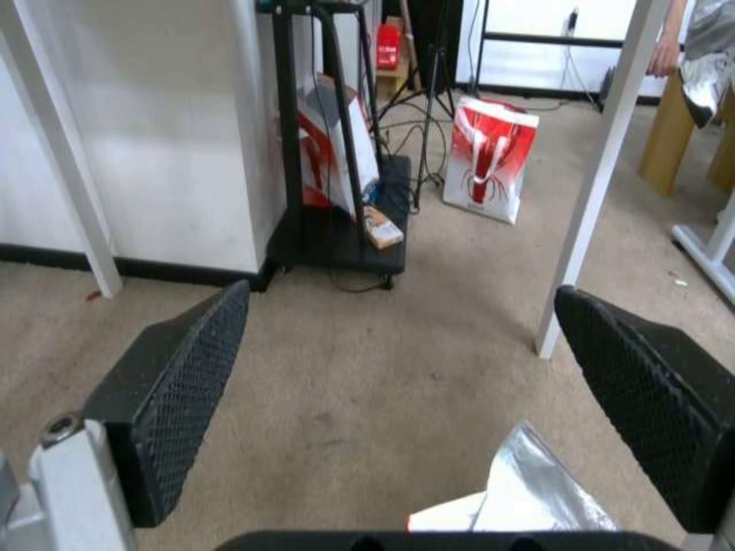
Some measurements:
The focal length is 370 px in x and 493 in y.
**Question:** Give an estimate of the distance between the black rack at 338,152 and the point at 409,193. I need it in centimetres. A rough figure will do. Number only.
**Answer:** 40

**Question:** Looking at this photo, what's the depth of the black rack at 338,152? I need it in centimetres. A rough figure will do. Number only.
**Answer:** 105

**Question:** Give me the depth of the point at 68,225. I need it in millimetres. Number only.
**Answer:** 1073

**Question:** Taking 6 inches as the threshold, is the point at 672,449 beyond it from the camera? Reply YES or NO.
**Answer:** NO

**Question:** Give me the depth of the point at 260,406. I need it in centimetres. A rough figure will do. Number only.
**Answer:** 83

